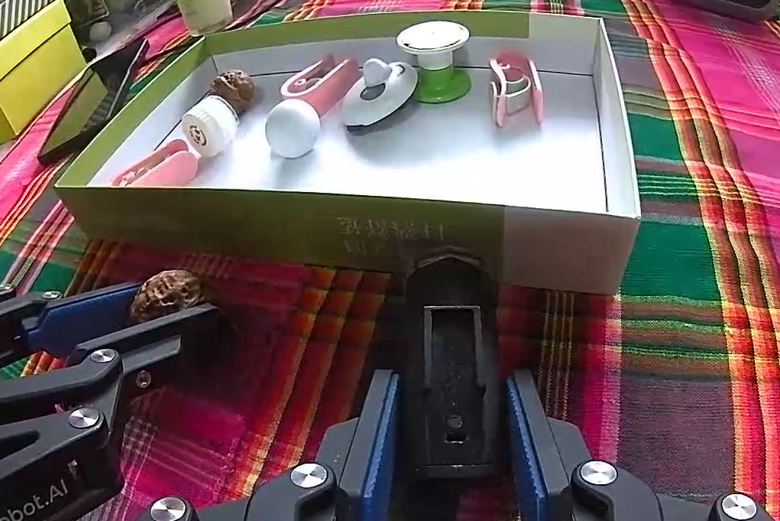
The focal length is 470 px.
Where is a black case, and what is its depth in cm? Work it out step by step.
Position in the image: (451, 366)
Endpoints: (399, 370), (497, 366)
Size in pixels = √((497 − 399)² + (370 − 366)²) = 98 px
Real size ≈ 2.4 cm
Depth = focal length × real size / size in pixels = 470 × 2.4 / 98 = 11.5 cm
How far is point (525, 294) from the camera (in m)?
0.149
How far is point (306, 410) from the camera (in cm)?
13.0
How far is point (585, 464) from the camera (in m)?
0.080
